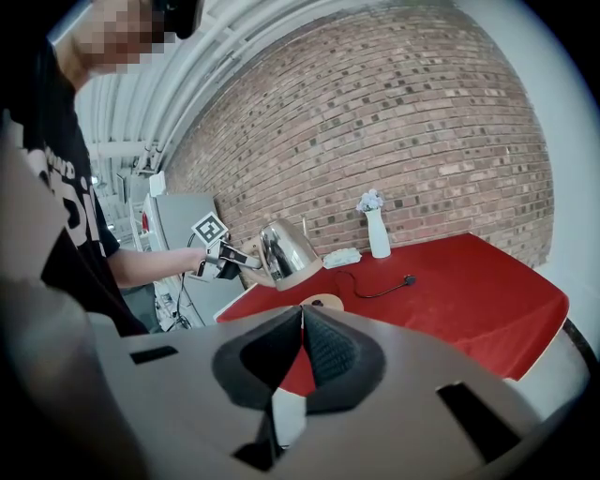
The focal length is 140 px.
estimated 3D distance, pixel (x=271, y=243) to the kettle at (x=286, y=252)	48 millimetres
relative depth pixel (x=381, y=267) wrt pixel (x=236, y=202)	-574 millimetres
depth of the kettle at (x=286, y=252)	352 millimetres
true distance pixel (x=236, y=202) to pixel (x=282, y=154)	572 millimetres
